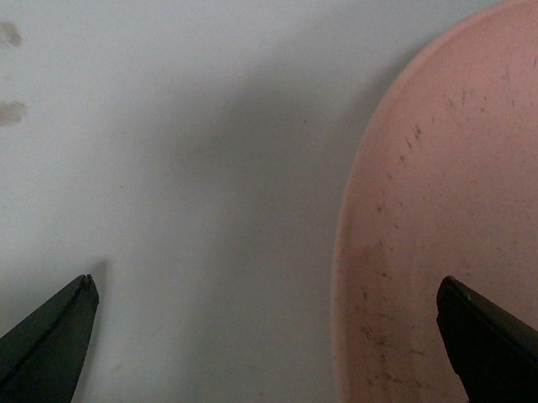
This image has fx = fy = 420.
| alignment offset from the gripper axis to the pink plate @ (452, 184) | 2.5 in right, 0.3 in up. |
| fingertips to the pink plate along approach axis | 1.4 in. |
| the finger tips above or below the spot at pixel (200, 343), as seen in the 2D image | Above. |
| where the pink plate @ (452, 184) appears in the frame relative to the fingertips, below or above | Above. |
